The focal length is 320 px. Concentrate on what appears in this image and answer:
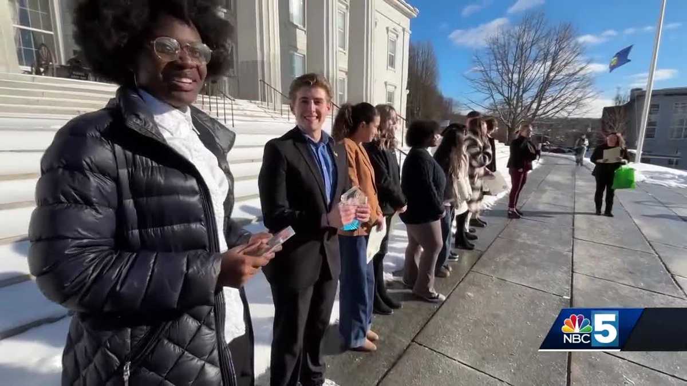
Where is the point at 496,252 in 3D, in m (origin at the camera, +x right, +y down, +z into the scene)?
(2.36, 0.92, 4.92)

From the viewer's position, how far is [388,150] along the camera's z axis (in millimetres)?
2955

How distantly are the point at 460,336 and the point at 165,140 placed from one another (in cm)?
292

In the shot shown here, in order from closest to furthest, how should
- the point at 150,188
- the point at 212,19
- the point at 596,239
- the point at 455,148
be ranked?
1. the point at 150,188
2. the point at 212,19
3. the point at 455,148
4. the point at 596,239

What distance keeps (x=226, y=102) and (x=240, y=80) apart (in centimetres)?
241

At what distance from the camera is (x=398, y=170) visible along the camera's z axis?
3.06 m

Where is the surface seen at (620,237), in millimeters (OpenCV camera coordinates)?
(5008, 808, 5766)

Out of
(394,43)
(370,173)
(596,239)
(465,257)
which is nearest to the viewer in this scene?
(370,173)

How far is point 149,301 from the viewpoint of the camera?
2.84 ft

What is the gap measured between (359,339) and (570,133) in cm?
5281

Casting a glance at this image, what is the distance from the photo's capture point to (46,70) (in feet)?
27.0

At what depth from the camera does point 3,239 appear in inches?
109

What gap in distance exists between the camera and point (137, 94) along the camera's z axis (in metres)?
1.03

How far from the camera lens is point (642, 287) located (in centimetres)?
391

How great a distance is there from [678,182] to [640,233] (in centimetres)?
1017

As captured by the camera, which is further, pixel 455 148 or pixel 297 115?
pixel 455 148

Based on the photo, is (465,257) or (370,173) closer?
(370,173)

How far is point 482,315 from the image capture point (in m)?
3.24

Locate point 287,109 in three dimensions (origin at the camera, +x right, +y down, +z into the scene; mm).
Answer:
(-2255, -3342, 12742)

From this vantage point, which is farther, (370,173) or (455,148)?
(455,148)

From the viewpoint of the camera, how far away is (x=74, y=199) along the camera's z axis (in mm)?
816

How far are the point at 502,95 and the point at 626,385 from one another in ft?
92.5

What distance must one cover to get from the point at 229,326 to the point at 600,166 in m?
8.59
